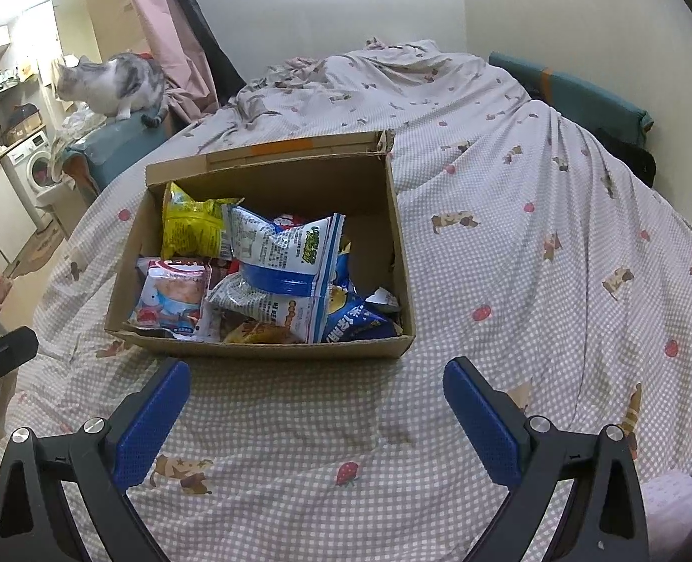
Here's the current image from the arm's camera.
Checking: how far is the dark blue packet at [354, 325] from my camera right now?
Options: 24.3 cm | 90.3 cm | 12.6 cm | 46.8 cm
24.3 cm
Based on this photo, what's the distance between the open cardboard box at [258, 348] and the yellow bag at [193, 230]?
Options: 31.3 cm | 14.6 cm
14.6 cm
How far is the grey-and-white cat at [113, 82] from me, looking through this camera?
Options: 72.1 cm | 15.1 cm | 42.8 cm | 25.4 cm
42.8 cm
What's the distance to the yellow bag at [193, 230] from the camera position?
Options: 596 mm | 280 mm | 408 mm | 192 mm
280 mm
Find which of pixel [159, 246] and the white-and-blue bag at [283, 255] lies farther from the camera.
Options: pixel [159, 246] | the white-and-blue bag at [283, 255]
pixel [159, 246]
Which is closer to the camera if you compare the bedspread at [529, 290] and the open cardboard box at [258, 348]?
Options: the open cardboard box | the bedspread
the open cardboard box
